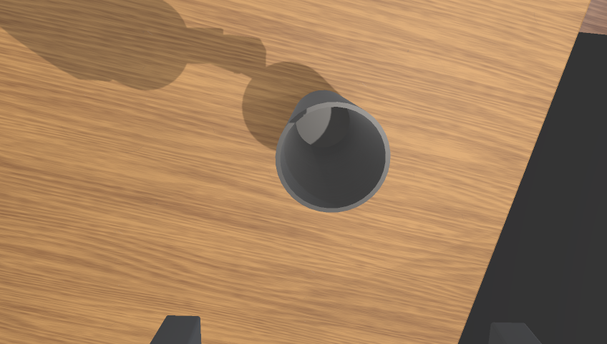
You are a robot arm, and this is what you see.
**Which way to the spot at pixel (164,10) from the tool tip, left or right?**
left

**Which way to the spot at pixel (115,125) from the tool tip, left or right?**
left

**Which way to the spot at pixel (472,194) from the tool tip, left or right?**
right

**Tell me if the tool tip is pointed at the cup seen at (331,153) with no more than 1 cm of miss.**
no

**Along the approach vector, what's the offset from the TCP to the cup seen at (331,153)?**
approximately 11.4 in

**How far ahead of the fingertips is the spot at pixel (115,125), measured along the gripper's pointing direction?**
approximately 11.9 in

